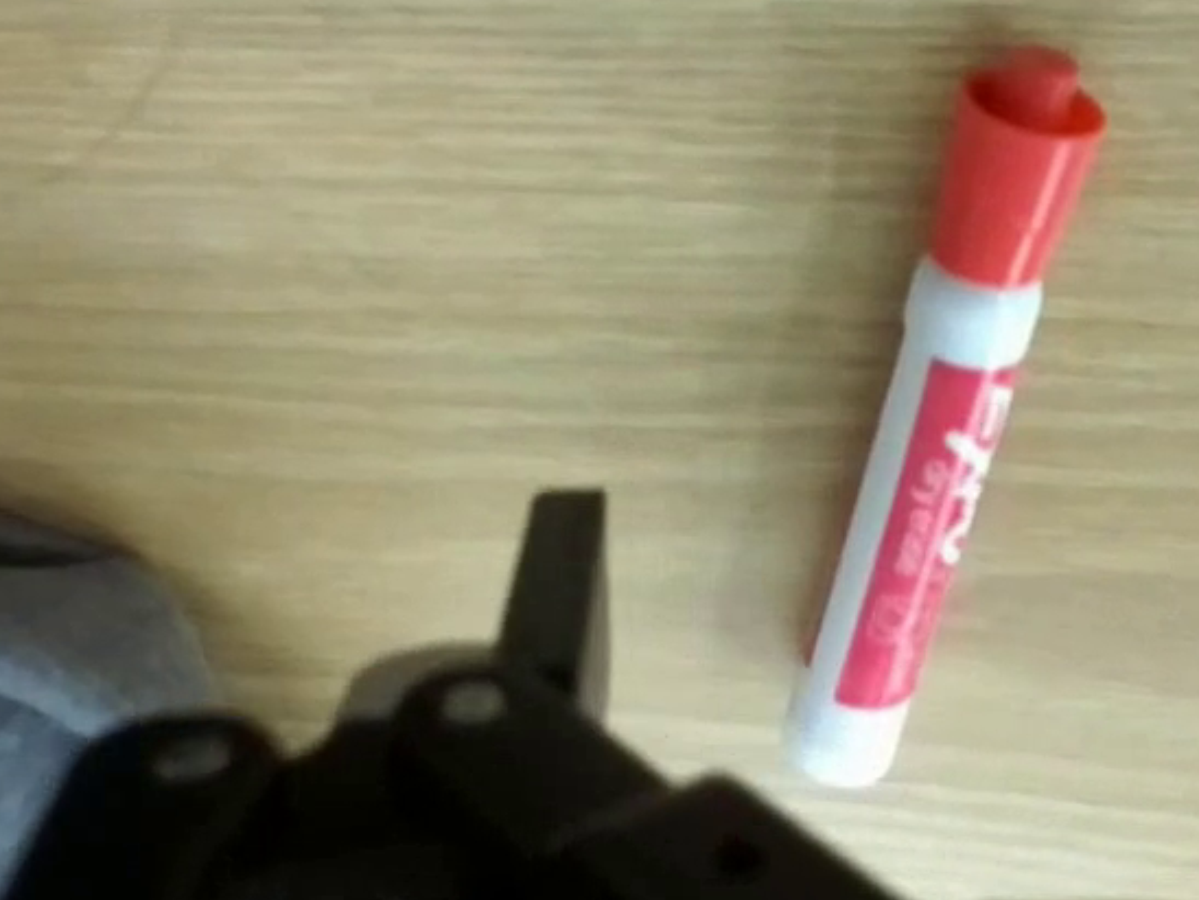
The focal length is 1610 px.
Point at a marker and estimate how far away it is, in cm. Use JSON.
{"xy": [1025, 114], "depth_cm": 19.5}
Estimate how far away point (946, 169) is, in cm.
20.4
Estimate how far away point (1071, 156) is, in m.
0.20
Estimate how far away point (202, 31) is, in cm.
20.9
